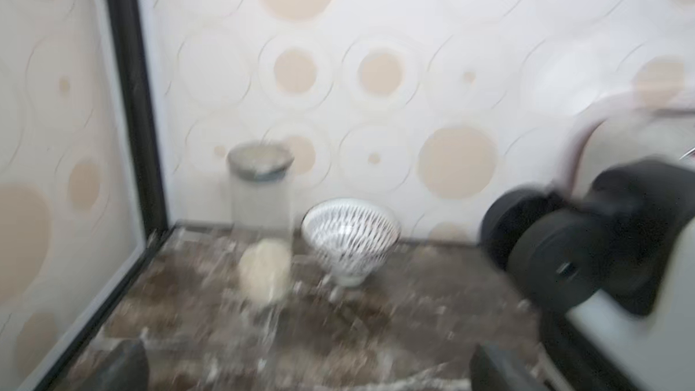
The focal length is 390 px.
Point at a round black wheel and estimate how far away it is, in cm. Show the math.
Pixel: (558, 255)
Edge pixels: (523, 293), (603, 224)
Apparent size = sqrt((603 - 523)^2 + (293 - 224)^2) = 106 px
Real size: about 5.4 cm
Distance = focal length * real size / apparent size = 390 * 5.4 / 106 = 19.9 cm
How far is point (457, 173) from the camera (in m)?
0.54
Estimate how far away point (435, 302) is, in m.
0.42
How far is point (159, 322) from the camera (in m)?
0.40
